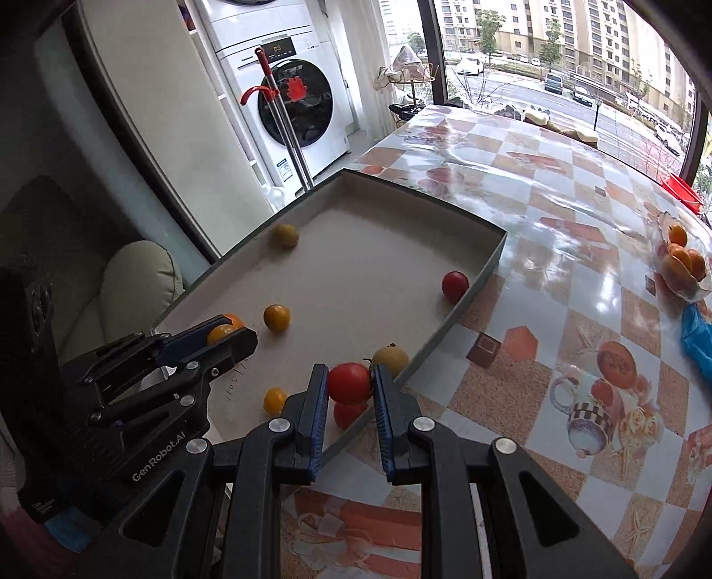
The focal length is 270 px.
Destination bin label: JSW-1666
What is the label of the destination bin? The destination bin label is JSW-1666.
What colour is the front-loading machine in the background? The front-loading machine is white with a dark door.
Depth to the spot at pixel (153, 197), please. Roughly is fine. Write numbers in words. Fifty-nine centimetres
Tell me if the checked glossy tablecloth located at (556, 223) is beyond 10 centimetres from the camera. Yes
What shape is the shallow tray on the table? The tray is rectangular.
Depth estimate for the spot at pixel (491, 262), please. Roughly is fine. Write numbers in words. Nineteen centimetres
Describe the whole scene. A black gripper holds a small round red fruit over a shallow tray with more small fruits in it, while another black robot gripper reaches in from the left. The tray sits on a table with a glossy, patterned covering. Behind it are a front-loading machine and a large window looking out on parked cars and tall buildings.
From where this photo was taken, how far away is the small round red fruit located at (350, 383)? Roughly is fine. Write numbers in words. Eleven centimetres
